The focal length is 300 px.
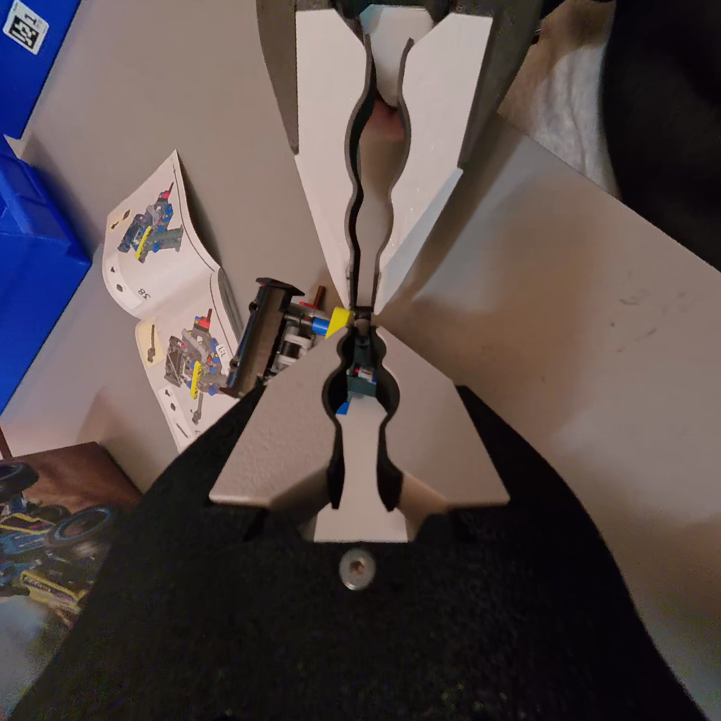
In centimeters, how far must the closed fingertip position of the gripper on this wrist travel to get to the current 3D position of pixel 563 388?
11.6

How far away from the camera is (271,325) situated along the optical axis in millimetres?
158

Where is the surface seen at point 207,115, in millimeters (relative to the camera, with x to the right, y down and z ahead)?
(-134, -214, 264)

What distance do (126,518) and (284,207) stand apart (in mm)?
289

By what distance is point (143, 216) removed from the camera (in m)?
0.275

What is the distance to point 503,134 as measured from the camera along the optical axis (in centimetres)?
17.8

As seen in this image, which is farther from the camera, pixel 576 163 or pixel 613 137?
pixel 576 163

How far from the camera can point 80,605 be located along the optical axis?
0.642 ft

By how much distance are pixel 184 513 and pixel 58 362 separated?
411 mm

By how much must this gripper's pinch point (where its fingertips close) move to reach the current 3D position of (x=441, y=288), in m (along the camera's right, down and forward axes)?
(0.051, -0.031, 0.038)

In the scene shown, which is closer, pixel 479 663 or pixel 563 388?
pixel 479 663

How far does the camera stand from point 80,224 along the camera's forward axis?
1.079 feet

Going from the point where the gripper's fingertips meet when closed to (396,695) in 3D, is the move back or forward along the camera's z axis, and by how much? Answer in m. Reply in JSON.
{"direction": "back", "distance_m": 0.115}

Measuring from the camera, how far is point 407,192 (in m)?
0.114

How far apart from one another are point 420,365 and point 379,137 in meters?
0.184

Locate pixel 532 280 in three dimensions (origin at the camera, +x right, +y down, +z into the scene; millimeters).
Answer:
(98, -46, 172)

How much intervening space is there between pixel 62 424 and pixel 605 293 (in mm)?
501

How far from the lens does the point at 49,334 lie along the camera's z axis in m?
0.347

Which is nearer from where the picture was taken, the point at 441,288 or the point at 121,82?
the point at 441,288

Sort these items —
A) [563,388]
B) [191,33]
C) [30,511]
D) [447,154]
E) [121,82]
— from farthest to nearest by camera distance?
[121,82] → [191,33] → [30,511] → [563,388] → [447,154]

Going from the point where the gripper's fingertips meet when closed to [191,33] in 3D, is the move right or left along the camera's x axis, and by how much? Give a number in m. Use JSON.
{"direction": "left", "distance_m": 0.153}

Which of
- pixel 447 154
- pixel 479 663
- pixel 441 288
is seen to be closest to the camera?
pixel 479 663

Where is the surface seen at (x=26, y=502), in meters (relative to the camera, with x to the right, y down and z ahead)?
(-0.251, 0.107, 0.228)

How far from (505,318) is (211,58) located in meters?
0.332

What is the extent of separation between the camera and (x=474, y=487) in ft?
0.219

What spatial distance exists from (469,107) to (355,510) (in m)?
0.220

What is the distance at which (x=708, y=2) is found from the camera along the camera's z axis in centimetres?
13.5
